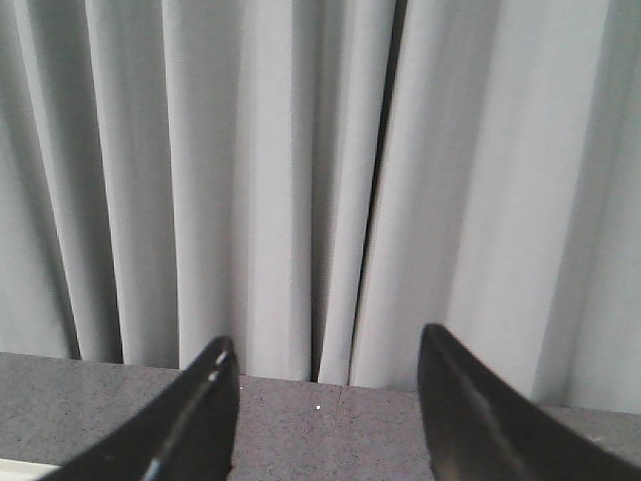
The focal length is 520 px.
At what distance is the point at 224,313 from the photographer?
0.735 metres

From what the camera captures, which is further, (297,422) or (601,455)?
(297,422)

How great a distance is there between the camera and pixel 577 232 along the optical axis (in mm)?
607

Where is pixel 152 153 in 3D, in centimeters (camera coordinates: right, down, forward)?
(-21.6, -11.2, 67.0)

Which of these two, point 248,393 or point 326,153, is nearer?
point 326,153

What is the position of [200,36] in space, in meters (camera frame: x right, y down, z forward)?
(-0.137, -0.232, 0.590)

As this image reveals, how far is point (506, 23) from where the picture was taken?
56.2cm

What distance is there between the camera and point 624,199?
61.2 cm

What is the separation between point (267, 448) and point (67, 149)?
1.456 feet

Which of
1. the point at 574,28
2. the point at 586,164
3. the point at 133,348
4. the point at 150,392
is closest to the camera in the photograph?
the point at 574,28

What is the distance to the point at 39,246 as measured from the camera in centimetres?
72.4

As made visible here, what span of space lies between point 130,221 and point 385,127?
14.05 inches

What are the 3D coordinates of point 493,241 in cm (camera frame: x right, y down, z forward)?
(21.4, 0.1, 64.3)

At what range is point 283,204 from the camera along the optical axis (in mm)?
629

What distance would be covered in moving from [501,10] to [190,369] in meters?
0.579

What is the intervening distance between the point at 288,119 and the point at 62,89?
0.959 ft

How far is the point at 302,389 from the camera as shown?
0.696m

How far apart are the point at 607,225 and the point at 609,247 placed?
0.029 meters

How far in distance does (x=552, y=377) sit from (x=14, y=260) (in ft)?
2.412

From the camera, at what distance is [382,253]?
2.078 feet

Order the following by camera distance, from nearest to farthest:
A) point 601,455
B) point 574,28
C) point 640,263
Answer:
1. point 601,455
2. point 574,28
3. point 640,263

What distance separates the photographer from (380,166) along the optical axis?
2.016ft

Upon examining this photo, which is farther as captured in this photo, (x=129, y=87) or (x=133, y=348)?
(x=133, y=348)
